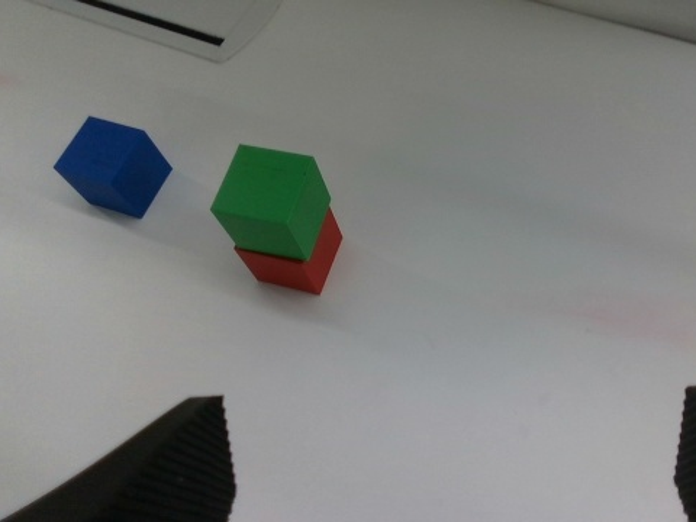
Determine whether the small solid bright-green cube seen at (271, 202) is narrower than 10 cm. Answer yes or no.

yes

